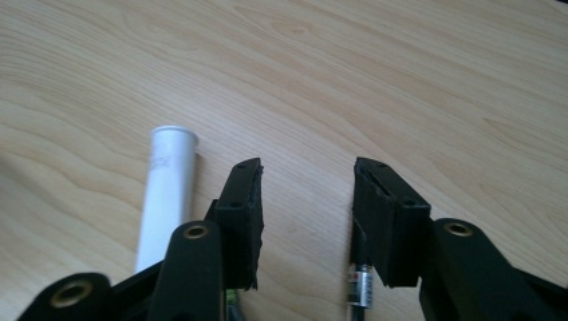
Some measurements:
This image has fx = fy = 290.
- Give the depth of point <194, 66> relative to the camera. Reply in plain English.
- The camera is separated from point <194, 66> by 22 cm.
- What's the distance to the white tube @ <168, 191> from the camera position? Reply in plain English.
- The white tube @ <168, 191> sits 15 cm from the camera.
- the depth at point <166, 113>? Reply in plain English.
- In this image, the depth of point <166, 113> is roughly 20 cm.
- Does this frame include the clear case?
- no
